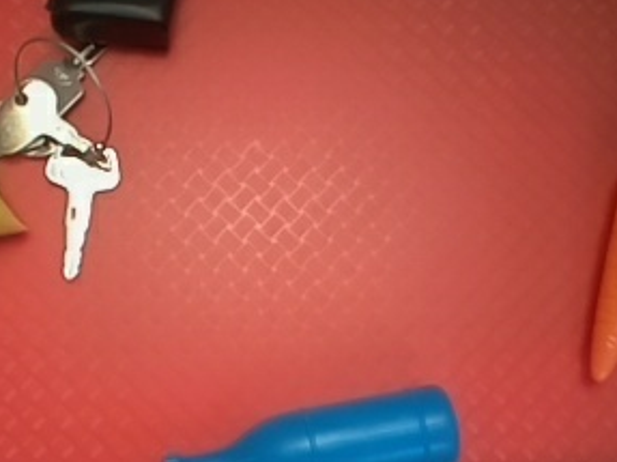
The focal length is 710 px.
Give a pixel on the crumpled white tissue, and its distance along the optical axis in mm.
Not visible
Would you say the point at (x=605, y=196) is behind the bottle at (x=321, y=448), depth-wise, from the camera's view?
Yes
